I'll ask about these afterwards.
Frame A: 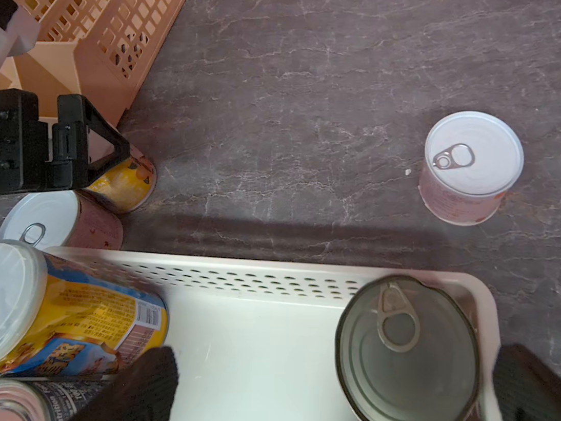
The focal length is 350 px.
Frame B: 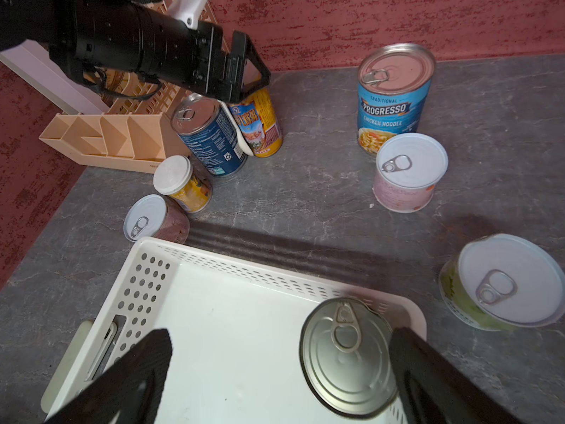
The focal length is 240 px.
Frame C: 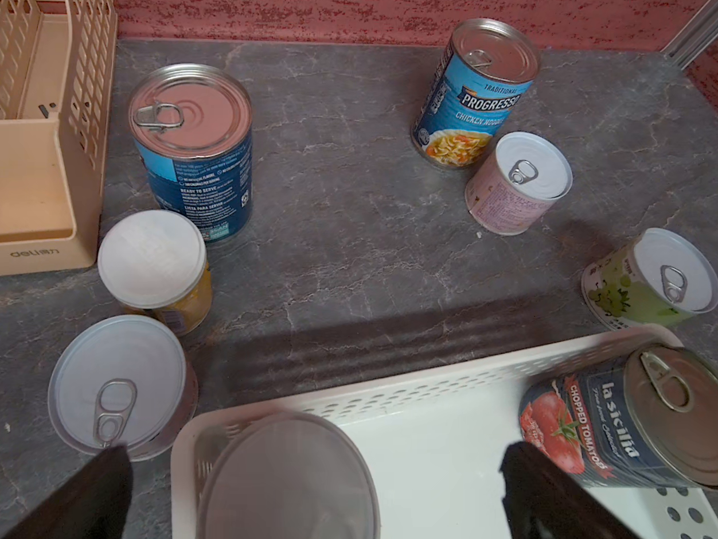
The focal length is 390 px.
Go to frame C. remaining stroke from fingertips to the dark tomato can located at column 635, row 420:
8.6 cm
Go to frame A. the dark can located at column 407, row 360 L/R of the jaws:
right
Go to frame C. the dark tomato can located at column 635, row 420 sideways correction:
right: 17.6 cm
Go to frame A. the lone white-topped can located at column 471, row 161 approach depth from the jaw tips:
19.1 cm
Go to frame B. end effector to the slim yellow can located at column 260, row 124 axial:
32.9 cm
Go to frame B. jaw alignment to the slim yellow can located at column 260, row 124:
left: 2.8 cm, up: 3.0 cm
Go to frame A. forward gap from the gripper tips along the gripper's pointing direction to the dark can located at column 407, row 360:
5.7 cm
